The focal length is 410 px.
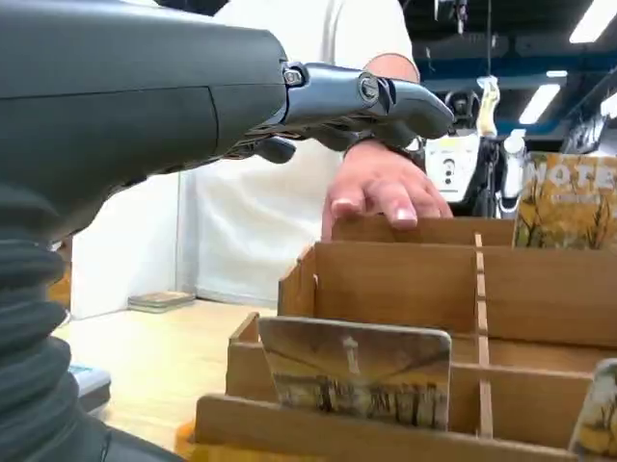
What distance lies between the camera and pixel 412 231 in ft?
0.785

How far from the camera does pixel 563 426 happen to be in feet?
0.393

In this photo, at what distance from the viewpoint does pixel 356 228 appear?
9.90 inches

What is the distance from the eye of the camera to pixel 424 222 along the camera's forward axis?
0.237 meters

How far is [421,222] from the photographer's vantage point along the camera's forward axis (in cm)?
23.8

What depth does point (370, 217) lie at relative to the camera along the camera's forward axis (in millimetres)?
249

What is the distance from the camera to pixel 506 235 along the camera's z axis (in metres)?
0.219

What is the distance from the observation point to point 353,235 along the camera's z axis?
25.2 cm

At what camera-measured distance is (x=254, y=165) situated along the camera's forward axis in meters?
0.700
